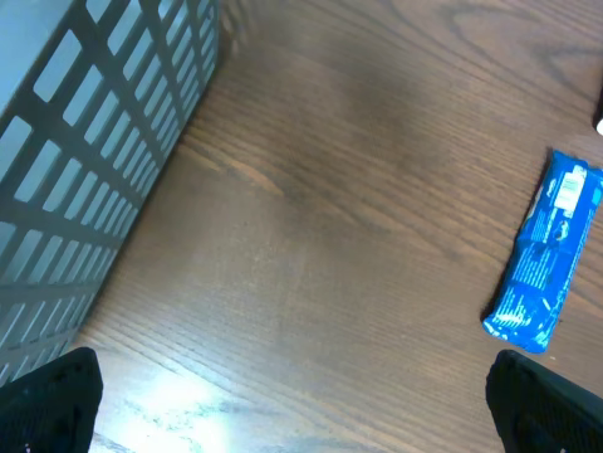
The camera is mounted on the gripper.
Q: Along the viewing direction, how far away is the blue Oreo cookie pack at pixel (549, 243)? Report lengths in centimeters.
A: 37.1
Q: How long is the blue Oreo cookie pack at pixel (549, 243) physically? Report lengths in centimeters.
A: 18.6
